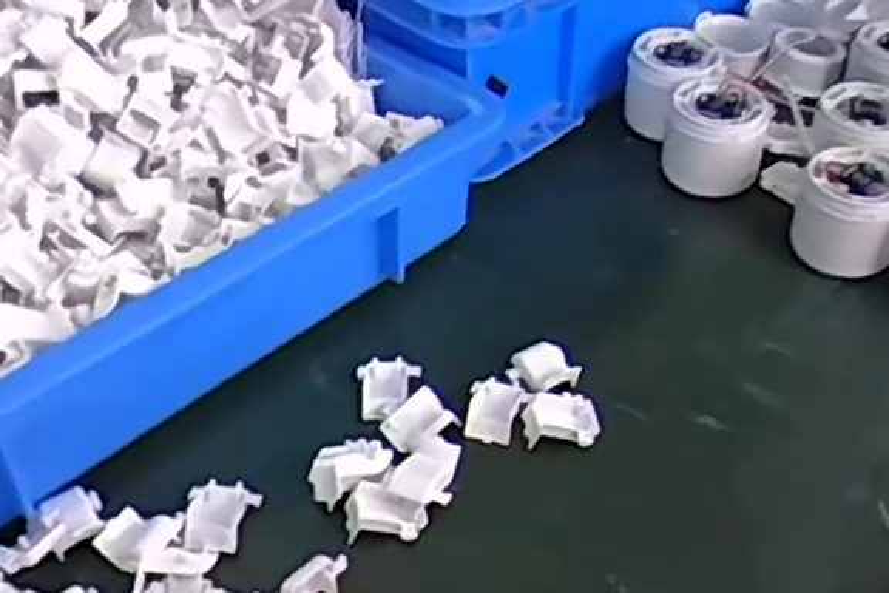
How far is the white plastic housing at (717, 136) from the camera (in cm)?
67.1
